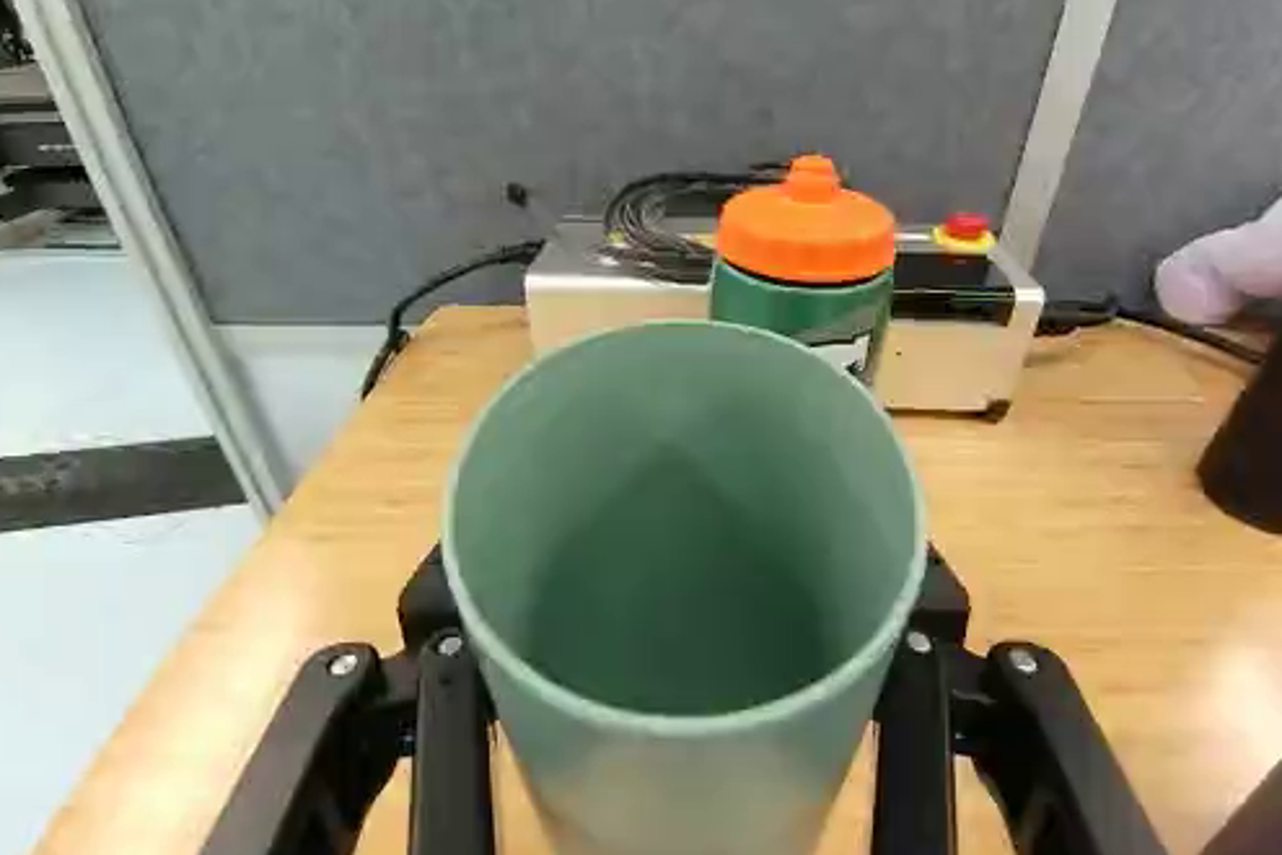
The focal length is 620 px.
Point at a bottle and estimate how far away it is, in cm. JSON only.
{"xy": [806, 244], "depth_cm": 22.0}
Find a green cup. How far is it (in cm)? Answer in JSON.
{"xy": [685, 535], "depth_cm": 15.7}
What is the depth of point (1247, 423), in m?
0.366
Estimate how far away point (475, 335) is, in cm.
55.7
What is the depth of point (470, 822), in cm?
9.1
